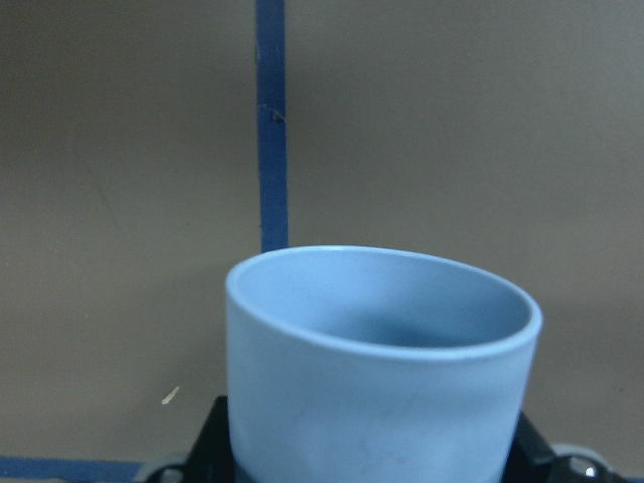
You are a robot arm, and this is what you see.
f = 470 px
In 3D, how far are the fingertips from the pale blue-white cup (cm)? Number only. 5.2
